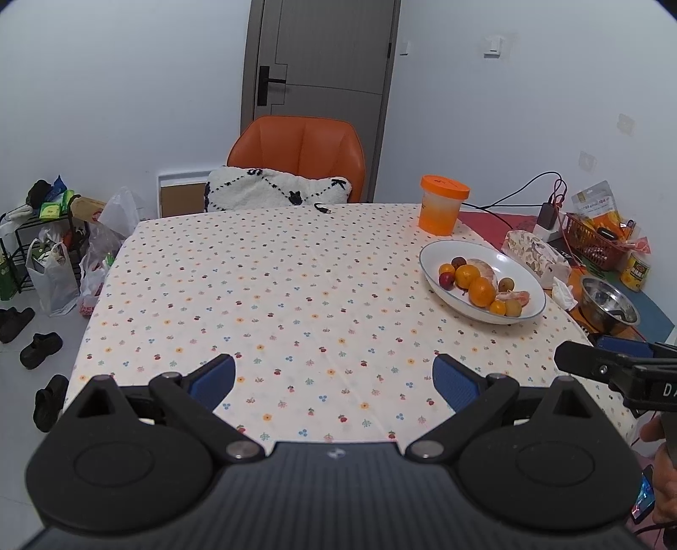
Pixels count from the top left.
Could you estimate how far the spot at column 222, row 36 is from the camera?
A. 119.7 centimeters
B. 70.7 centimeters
A
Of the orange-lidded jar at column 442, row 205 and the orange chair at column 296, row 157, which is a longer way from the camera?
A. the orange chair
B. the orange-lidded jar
A
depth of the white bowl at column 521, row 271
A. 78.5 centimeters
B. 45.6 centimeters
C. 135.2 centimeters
B
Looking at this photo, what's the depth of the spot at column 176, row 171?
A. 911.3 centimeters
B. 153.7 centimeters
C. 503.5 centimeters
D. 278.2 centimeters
B
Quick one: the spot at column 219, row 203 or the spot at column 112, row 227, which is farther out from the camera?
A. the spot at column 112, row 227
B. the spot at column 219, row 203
A
